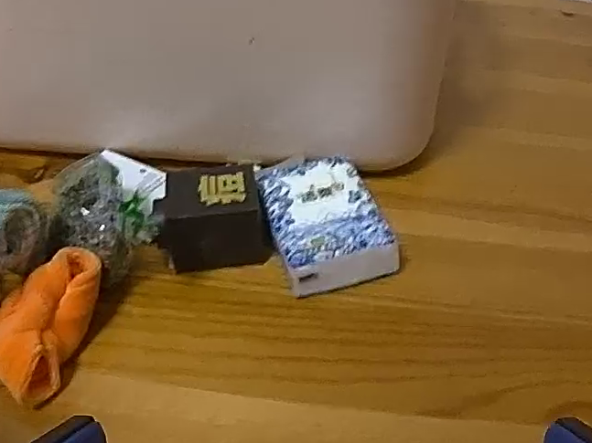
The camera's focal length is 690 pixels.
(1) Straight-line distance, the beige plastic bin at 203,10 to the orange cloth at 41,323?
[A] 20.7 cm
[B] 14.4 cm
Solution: B
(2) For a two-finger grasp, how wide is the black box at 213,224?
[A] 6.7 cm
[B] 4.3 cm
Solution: B
